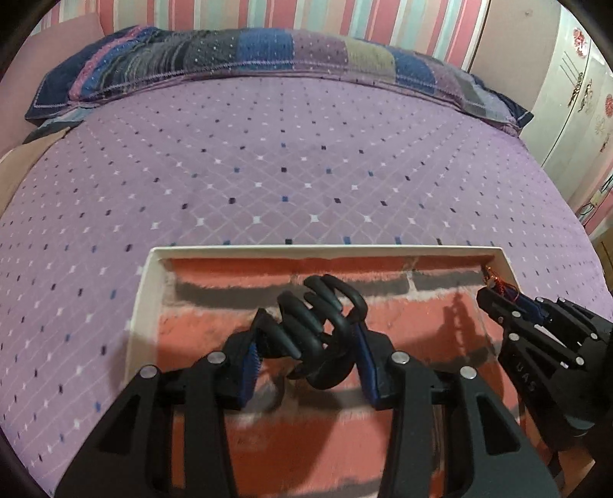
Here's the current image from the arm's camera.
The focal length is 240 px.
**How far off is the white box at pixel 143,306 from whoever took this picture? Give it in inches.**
5.0

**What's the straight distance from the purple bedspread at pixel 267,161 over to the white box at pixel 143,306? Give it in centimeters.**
21.2

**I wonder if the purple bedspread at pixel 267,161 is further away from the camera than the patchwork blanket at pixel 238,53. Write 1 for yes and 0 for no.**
0

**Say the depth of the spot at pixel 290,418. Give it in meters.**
0.125

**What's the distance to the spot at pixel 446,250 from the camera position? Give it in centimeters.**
18.7

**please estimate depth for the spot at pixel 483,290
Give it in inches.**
5.9

